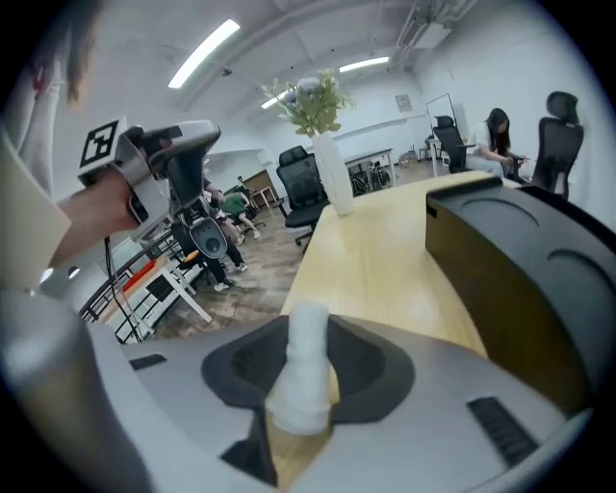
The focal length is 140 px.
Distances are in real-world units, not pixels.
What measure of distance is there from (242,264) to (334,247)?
6.345 ft

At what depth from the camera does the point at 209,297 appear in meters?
1.66

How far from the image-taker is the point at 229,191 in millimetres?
5439

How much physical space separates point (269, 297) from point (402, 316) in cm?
132.4

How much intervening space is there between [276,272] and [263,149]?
485.9 centimetres

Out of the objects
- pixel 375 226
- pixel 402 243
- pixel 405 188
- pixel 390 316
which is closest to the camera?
pixel 390 316

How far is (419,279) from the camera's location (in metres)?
0.15

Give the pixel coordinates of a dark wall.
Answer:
(509, 270)

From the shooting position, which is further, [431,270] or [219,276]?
[219,276]

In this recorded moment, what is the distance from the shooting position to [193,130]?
0.456 ft

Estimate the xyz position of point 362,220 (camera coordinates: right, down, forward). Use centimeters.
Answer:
(12.8, -5.8, 33.4)

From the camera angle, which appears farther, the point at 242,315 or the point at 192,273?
the point at 192,273

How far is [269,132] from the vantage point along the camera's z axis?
4137 millimetres

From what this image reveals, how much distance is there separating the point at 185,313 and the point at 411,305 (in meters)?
2.46

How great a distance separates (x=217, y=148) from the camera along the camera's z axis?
2863 mm

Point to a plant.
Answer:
(316, 108)

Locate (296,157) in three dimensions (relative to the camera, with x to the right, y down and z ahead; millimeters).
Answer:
(-137, -1000, 1502)

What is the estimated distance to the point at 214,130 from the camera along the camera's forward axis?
163mm

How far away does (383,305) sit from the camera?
14.8cm
